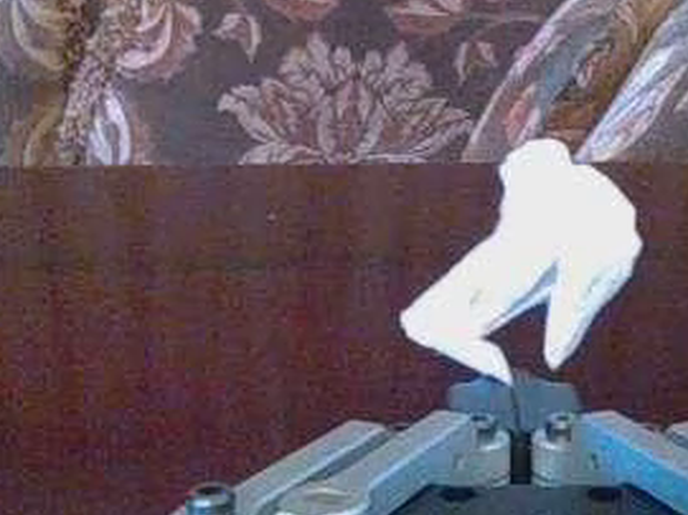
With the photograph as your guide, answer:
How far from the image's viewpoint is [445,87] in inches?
48.06

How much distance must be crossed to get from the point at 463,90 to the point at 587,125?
1.046ft

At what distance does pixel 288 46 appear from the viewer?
1.216m

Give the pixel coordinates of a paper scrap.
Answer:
[536, 262]

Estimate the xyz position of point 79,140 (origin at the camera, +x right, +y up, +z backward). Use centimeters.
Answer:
(-32.5, 14.8, -127.3)

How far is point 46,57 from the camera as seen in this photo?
128.5 centimetres

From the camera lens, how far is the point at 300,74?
3.996 ft

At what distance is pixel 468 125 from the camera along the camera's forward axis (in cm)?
122.7

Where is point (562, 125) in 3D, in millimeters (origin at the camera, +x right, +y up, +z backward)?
(208, 126, -924)

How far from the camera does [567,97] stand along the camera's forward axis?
91.0 centimetres

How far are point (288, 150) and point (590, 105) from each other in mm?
429

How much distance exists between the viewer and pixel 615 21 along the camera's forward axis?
36.88 inches

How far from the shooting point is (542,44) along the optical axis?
0.988 meters
